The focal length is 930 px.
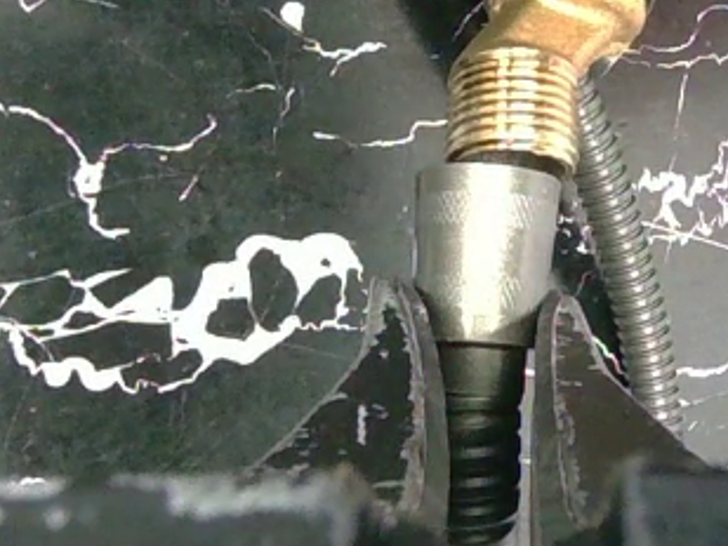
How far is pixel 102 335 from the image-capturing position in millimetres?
191

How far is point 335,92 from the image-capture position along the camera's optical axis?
0.214 metres

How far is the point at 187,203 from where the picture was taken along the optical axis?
19.9 centimetres

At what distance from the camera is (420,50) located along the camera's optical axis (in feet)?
0.734

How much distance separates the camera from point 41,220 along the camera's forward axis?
187mm

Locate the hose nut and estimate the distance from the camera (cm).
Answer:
(488, 248), 12.7 cm

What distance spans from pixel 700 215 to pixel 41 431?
0.593ft

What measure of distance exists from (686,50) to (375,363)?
0.639 feet

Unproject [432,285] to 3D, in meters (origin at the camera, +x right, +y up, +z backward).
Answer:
(0.010, -0.002, -0.131)

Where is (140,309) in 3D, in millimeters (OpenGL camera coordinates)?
(-44, -7, -194)

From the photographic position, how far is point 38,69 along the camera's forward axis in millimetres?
188

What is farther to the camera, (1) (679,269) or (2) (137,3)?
(1) (679,269)

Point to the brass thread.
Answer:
[540, 81]

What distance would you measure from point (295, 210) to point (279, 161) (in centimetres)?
1.1

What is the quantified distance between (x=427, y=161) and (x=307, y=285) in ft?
0.141

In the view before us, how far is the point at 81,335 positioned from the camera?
189 millimetres

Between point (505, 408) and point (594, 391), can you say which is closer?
point (594, 391)

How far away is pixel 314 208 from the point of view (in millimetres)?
210

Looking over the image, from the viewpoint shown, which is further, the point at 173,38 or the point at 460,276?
the point at 173,38
